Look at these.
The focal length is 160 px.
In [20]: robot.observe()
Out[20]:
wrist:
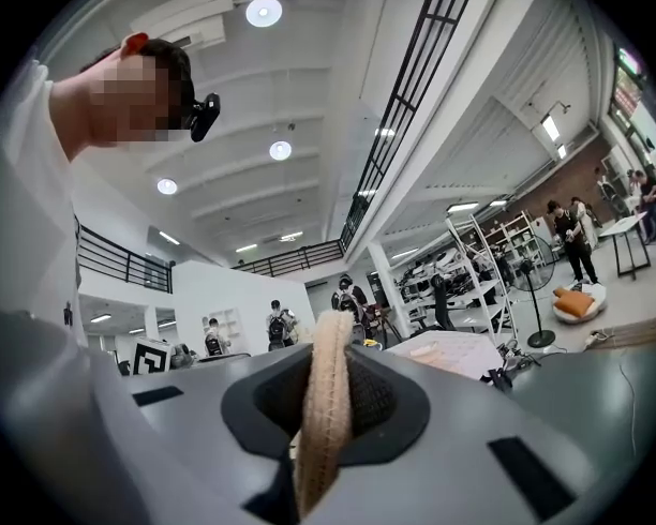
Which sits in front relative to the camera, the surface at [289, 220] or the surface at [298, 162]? That would be the surface at [298, 162].
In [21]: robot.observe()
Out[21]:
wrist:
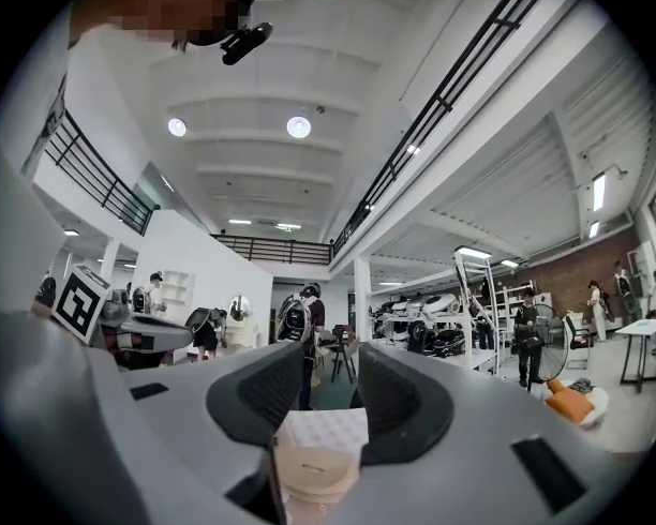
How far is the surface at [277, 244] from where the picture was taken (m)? It's about 5.39 metres away.
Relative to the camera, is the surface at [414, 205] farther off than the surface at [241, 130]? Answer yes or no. no
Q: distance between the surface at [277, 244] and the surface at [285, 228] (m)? Around 3.13 metres.
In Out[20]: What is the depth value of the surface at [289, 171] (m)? I'd estimate 5.38 metres.
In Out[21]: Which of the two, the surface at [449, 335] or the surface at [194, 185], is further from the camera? It's the surface at [194, 185].
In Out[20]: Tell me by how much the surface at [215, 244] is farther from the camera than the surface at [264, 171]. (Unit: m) 2.31 metres farther.
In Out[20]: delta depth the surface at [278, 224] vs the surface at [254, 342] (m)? Roughly 4.28 metres farther from the camera.
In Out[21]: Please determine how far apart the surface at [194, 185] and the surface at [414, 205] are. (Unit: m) ~7.73 metres
